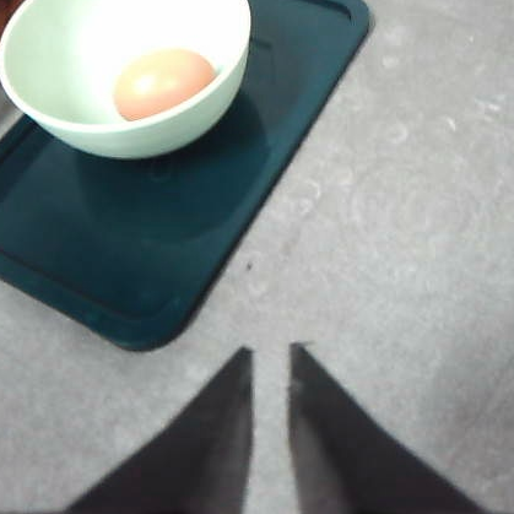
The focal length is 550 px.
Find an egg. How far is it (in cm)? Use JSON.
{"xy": [164, 77], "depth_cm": 29.9}
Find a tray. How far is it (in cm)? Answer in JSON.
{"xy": [118, 243], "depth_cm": 29.9}
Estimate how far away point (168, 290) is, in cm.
28.2
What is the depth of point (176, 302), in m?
0.275
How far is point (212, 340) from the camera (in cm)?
27.2
